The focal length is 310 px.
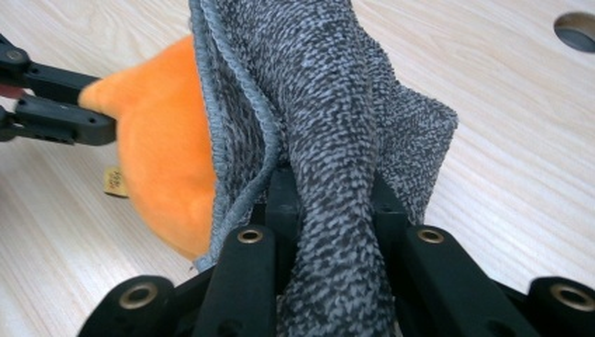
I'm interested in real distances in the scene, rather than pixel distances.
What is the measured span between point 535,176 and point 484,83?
0.084m

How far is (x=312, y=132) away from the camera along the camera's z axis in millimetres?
83

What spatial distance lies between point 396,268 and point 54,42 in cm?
36.5

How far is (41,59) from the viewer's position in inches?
11.06

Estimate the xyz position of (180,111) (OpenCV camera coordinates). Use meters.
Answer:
(-0.055, -0.027, 0.144)

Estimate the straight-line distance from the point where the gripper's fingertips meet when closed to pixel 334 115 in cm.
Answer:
3.6

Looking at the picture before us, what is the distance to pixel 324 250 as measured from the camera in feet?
0.232

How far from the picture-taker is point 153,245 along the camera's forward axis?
20.3 centimetres

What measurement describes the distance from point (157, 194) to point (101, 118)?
0.183ft

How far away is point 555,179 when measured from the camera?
0.692ft

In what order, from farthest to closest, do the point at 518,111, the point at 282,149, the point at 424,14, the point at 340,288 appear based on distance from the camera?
the point at 424,14, the point at 518,111, the point at 282,149, the point at 340,288

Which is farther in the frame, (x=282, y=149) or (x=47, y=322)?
(x=47, y=322)

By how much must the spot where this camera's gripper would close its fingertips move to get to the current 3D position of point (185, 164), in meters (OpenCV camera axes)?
(-0.056, -0.008, 0.018)

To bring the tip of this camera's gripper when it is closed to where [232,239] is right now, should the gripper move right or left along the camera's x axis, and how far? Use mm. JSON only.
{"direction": "left", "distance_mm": 24}

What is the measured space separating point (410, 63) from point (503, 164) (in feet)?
0.360

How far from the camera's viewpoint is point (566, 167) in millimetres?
214

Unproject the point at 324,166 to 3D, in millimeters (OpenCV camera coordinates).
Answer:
(7, 0, 79)

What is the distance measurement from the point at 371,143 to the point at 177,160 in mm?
87

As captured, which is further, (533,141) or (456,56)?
(456,56)

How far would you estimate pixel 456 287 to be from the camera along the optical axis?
0.178 feet

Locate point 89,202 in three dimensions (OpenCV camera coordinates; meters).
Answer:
(-0.150, 0.025, 0.218)

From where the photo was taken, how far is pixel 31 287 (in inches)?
7.66

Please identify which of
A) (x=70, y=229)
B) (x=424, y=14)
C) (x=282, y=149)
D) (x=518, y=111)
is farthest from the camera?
(x=424, y=14)

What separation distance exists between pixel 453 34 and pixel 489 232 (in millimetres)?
180

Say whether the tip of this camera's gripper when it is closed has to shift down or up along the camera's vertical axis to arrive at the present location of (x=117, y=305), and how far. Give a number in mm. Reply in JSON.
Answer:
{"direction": "down", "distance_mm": 18}

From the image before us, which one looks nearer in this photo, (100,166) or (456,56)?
(100,166)

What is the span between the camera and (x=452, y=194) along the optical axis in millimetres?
209
